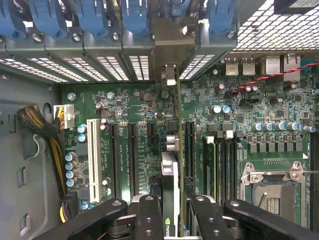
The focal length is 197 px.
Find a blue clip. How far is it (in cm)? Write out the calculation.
Position in the image: (135, 15)
Opposite edges: (123, 19), (147, 17)
Span in the image = √((147 - 123)² + (19 - 17)²) = 24 px
Real span ≈ 1.2 cm
Distance = focal length × real span / span in the image = 197 × 1.2 / 24 = 9.8 cm
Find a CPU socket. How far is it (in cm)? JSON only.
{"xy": [271, 185], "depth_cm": 21.8}
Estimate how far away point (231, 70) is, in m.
0.199
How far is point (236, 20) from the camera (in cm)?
10.2
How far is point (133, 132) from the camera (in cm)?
21.2
